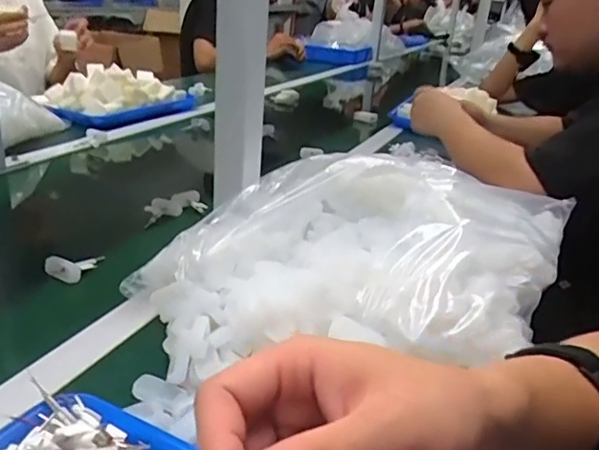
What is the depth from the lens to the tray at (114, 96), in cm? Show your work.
Edge pixels: (32, 97), (196, 97)
Real size parallel to the image plane ≈ 35.6 cm
Size in the image = 196 - 32 = 164 px
Focal length ≈ 550 px
Depth = focal length · real size / size in the image = 550 · 35.6 / 164 = 119.4 cm
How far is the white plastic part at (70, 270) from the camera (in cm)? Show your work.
Edge pixels: (45, 259), (104, 259)
Real size parallel to the image plane ≈ 6.3 cm
Size in the image = 104 - 45 = 59 px
Depth = focal length · real size / size in the image = 550 · 6.3 / 59 = 58.7 cm
